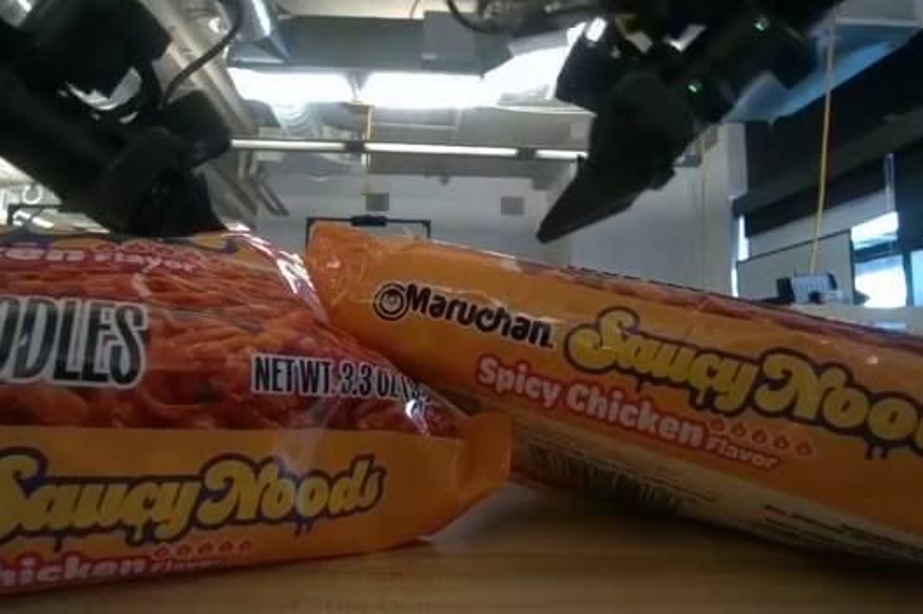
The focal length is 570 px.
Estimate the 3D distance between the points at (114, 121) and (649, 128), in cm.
33.1
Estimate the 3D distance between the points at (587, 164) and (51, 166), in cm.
34.3
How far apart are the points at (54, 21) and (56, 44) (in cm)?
1.4
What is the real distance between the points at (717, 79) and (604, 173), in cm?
9.8
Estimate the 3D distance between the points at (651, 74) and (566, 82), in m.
0.10
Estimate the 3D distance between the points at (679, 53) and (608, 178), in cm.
10.7
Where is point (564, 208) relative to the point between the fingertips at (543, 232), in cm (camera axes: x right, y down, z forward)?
0.8, -1.4, -2.9
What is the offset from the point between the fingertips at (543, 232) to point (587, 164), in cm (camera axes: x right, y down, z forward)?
2.1, -4.1, -3.9
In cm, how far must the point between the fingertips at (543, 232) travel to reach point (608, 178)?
6.1
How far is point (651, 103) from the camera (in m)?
0.33
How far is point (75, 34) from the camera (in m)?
0.35
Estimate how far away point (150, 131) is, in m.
0.30
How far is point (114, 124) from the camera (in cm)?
36.5
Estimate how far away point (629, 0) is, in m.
0.41
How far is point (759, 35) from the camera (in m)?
0.38
